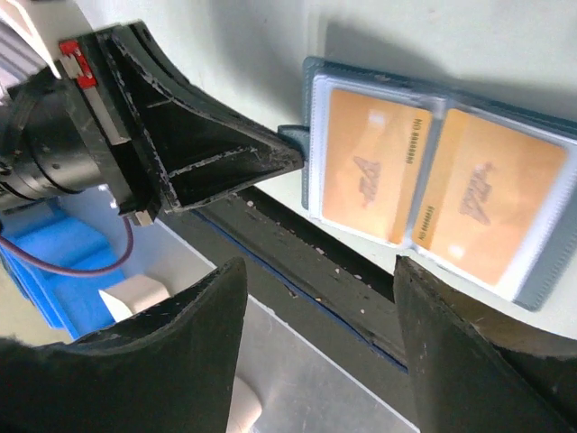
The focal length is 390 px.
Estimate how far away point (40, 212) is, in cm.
69.1
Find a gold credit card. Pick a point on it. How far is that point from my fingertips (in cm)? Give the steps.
Where the fingertips would meet: pixel (320, 263), depth ~ 14.9 cm
Gold credit card: pixel (378, 126), depth ~ 20.3 cm
Forward = object depth - fingertip depth = 20.3 - 14.9 = 5.4 cm
Right of the fingertips ~ 3.0 cm
Down from the fingertips ~ -6.5 cm
Distance = sqrt(forward**2 + right**2 + down**2) = sqrt(5.4**2 + 3.0**2 + (-6.5)**2) = 9.0 cm
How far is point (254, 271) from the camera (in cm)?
37.6
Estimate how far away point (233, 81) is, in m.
0.277
